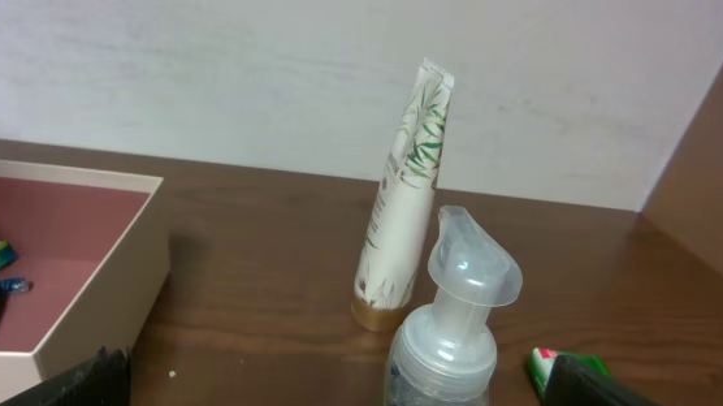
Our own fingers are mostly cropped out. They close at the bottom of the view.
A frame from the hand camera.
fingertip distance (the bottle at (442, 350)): 8.4 cm
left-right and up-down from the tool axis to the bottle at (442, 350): right 4.1 cm / down 4.0 cm
